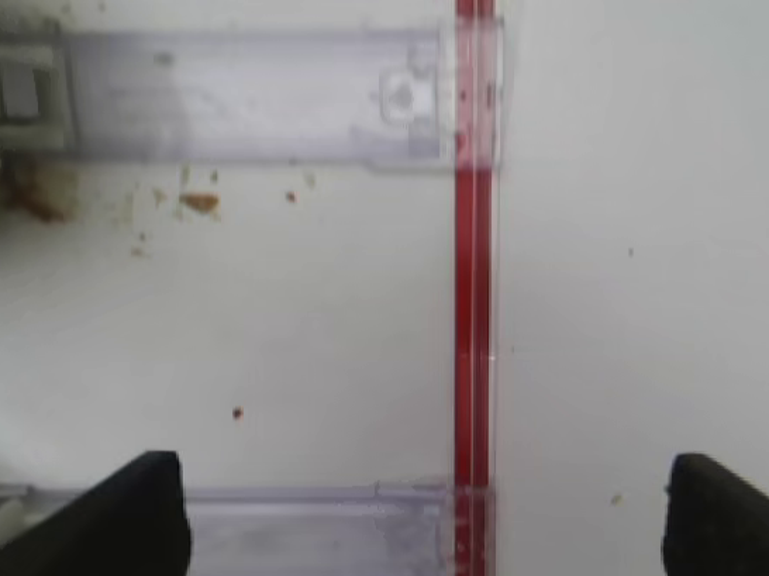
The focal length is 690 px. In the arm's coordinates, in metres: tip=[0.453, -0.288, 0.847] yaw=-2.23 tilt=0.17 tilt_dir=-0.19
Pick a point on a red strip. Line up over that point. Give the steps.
Red strip: at (473, 280)
Spot straight below the gripper: (447, 364)
Offset right in the image ≈ 0.007 m
Offset up in the image ≈ 0.026 m
Image right, in the arm's axes = (cos(yaw), sin(yaw)) = (cos(-2.23), sin(-2.23)) = (-0.612, -0.790)
Image up, in the arm's axes = (-sin(yaw), cos(yaw)) = (0.790, -0.612)
Move = offset right · image right + offset up · image up = 0.007 · (-0.612, -0.790) + 0.026 · (0.790, -0.612) = (0.016, -0.021) m
Target = tip + move = (0.453, -0.288) + (0.016, -0.021) = (0.469, -0.309) m
Distance to move = √(0.016² + (-0.021)²) = 0.026 m
Lined up before moving (within 0.02 m)? 0.026 ≥ 0.02, so no
